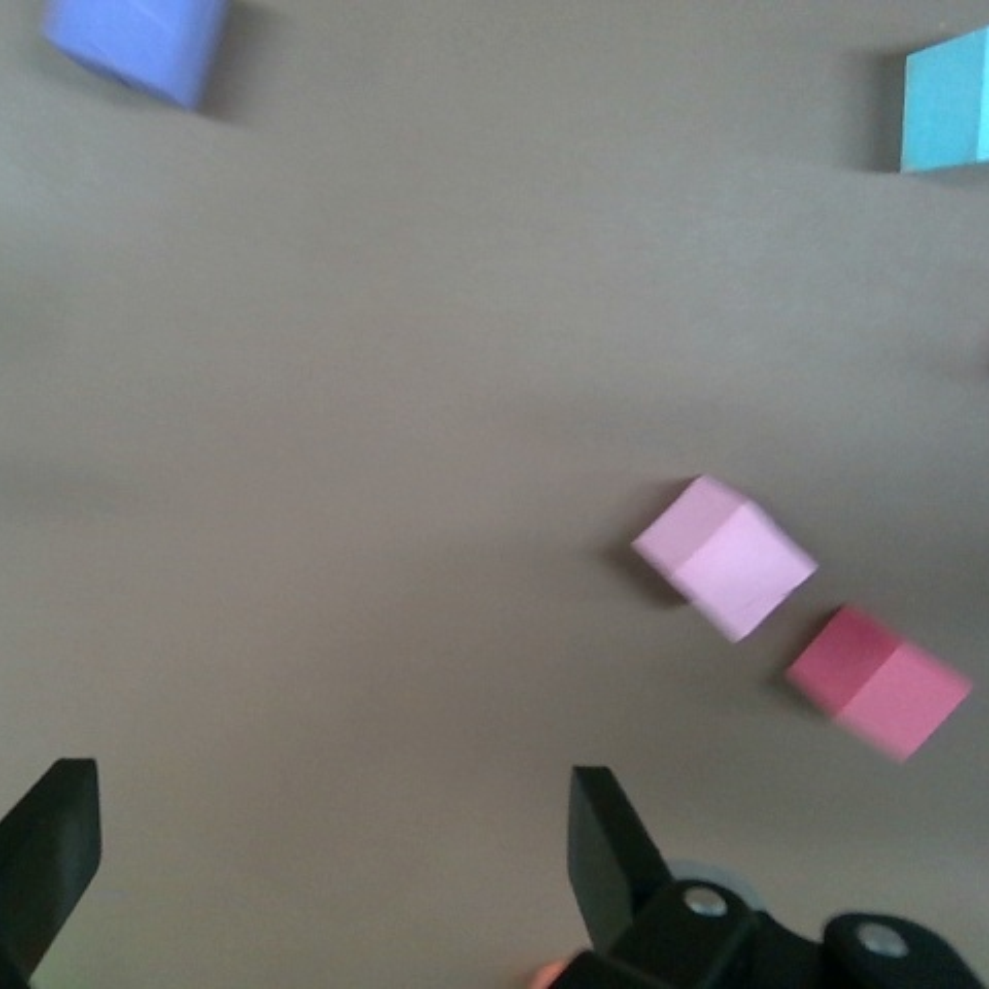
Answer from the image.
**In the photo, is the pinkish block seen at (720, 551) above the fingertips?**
Yes.

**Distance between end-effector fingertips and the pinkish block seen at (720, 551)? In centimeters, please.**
35.1 centimeters.

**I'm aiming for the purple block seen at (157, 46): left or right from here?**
Left.

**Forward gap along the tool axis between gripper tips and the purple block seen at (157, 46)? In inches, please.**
9.1 inches.

